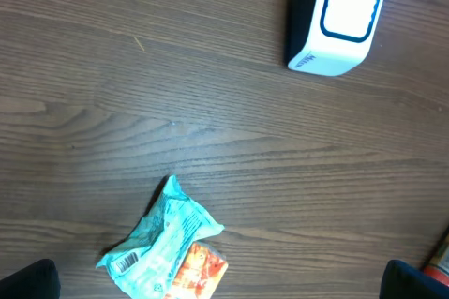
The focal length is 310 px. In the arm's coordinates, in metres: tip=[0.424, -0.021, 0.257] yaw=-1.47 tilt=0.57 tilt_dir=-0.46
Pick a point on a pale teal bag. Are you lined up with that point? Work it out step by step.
Pale teal bag: pixel (142, 262)
Going straight down, the gripper lands at: (138, 202)
Gap right in the picture ≈ 0.003 m
Gap up in the picture ≈ -0.062 m
Picture right, in the arm's axes = (cos(yaw), sin(yaw)) = (cos(-1.47), sin(-1.47)) = (0.101, -0.995)
Picture up, in the arm's axes = (-sin(yaw), cos(yaw)) = (0.995, 0.101)
Move = gap right × picture right + gap up × picture up = 0.003 × (0.101, -0.995) + (-0.062) × (0.995, 0.101) = (-0.061, -0.009) m
Goal = tip + move = (0.424, -0.021) + (-0.061, -0.009) = (0.363, -0.030) m
Distance to move = √((-0.061)² + (-0.009)²) = 0.062 m
Lined up (within 0.02 m)? 0.062 ≥ 0.02, so no
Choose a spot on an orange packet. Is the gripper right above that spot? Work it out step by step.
Orange packet: pixel (204, 267)
Going straight down, the gripper lands at: (138, 202)
Gap right in the picture ≈ 0.071 m
Gap up in the picture ≈ -0.072 m
Picture right, in the arm's axes = (cos(yaw), sin(yaw)) = (cos(-1.47), sin(-1.47)) = (0.101, -0.995)
Picture up, in the arm's axes = (-sin(yaw), cos(yaw)) = (0.995, 0.101)
Move = gap right × picture right + gap up × picture up = 0.071 × (0.101, -0.995) + (-0.072) × (0.995, 0.101) = (-0.064, -0.078) m
Goal = tip + move = (0.424, -0.021) + (-0.064, -0.078) = (0.360, -0.099) m
Distance to move = √((-0.064)² + (-0.078)²) = 0.101 m
Lined up (within 0.02 m)? 0.101 ≥ 0.02, so no
